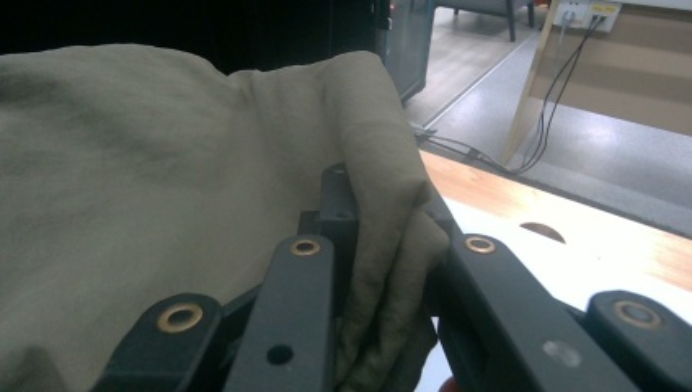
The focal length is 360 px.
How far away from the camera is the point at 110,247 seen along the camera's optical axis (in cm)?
15.3

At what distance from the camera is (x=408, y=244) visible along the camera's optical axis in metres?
0.080

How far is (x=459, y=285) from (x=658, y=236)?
0.428 meters

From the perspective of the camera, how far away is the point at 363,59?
0.151m

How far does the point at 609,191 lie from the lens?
4.820ft

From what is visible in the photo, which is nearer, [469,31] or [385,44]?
[385,44]

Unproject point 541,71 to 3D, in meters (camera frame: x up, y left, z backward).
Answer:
(0.461, -0.722, -1.302)

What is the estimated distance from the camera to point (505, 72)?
97.14 inches

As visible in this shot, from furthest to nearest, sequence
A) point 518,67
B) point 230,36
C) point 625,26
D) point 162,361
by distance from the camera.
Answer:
point 518,67 → point 230,36 → point 625,26 → point 162,361

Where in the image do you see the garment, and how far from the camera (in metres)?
(384, 270), 0.082 metres

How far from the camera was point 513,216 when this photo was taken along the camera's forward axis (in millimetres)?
396

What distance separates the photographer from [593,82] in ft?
4.016

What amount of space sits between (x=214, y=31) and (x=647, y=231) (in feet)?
4.675

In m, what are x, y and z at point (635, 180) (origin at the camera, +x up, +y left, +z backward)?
(0.066, -1.255, -1.523)

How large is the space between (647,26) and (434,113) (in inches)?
40.67

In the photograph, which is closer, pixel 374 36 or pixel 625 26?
pixel 625 26

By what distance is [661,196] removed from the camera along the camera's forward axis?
143.8cm

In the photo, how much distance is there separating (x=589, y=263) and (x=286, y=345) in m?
0.354
